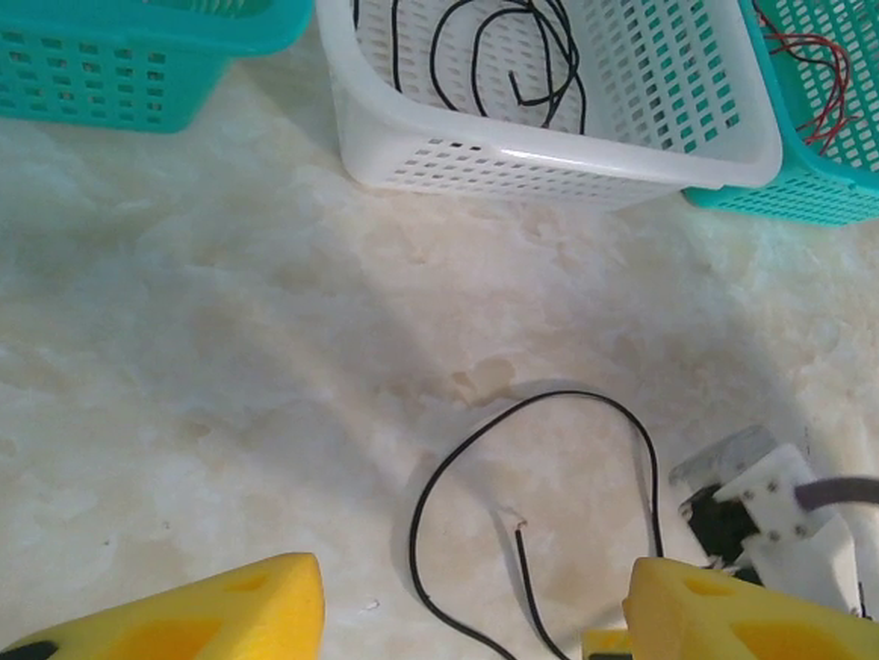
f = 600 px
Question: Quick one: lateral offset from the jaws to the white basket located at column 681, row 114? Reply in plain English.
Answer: The left/right displacement of the white basket located at column 681, row 114 relative to the tool tip is 0.131 meters right.

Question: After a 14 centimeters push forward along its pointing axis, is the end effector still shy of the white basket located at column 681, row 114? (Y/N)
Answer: Y

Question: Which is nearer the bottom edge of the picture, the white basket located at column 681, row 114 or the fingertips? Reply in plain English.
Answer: The fingertips are nearer the bottom of the picture than the white basket located at column 681, row 114.

